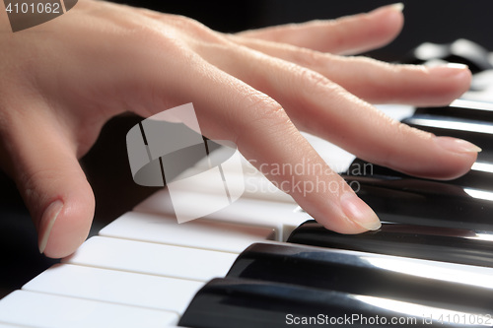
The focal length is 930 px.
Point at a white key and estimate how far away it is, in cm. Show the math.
Pixel: (115, 288)
Edge pixels: (29, 282), (194, 294)
Apparent size = √((194 - 29)² + (294 - 282)²) = 165 px
True size ≈ 4.7 cm
Distance from the camera = focal length × true size / apparent size = 930 × 4.7 / 165 = 26.5 cm
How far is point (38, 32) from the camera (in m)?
0.35
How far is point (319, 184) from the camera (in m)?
0.29
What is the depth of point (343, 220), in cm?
28.0
